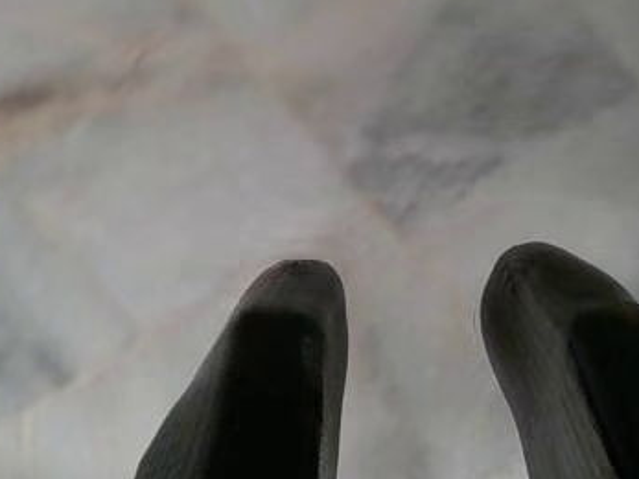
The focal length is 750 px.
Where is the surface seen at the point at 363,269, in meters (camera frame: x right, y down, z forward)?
(0.040, 0.027, 0.659)

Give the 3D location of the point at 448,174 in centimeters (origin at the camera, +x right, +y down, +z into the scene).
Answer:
(11.5, -5.7, 65.3)

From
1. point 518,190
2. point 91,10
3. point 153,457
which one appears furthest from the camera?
point 91,10

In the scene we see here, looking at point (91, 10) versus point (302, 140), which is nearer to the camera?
point (302, 140)

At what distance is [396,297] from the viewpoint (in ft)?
2.149

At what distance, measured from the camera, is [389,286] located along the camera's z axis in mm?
656

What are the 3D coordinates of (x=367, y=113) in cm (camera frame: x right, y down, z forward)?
(4.4, -11.3, 66.5)

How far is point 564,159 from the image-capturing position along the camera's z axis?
2.105 feet

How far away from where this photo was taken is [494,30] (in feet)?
2.173

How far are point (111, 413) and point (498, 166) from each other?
0.411 meters

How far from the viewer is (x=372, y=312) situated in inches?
25.87

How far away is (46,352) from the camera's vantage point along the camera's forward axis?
696 millimetres

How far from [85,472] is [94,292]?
6.44 inches

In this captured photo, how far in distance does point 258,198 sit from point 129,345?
177mm

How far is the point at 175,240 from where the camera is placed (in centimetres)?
68.1

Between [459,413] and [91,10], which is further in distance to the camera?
[91,10]

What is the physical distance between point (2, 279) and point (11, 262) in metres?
0.017

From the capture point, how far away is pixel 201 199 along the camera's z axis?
679mm

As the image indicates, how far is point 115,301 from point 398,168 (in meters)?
0.282

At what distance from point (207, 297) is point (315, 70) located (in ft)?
0.743

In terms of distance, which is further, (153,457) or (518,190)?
(518,190)

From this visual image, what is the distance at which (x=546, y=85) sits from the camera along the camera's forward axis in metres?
0.649

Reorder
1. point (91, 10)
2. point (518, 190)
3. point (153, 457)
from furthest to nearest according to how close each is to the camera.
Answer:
1. point (91, 10)
2. point (518, 190)
3. point (153, 457)
